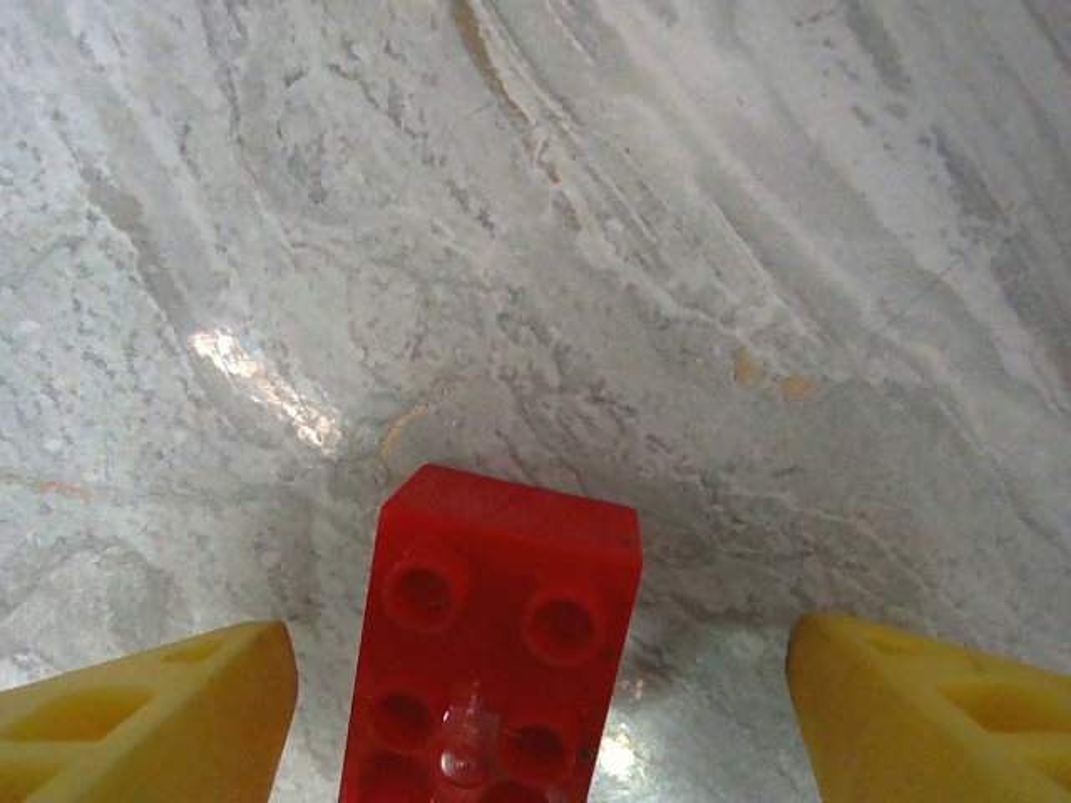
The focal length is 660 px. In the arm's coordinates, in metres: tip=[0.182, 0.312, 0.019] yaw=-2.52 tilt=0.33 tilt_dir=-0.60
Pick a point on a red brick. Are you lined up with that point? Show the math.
Red brick: at (494, 644)
Going straight down, the gripper lands at: (545, 649)
Offset right in the image ~ -0.004 m
Offset up in the image ~ 0.008 m
Image right, in the arm's axes = (cos(yaw), sin(yaw)) = (cos(-2.52), sin(-2.52)) = (-0.813, -0.582)
Image up, in the arm's axes = (-sin(yaw), cos(yaw)) = (0.582, -0.813)
Move = offset right * image right + offset up * image up = -0.004 * (-0.813, -0.582) + 0.008 * (0.582, -0.813) = (0.008, -0.004) m
Target = tip + move = (0.182, 0.312) + (0.008, -0.004) = (0.190, 0.308) m
Length of the move = sqrt(0.008**2 + (-0.004)**2) = 0.009 m
Lined up (within 0.02 m)? 0.009 < 0.02, so yes
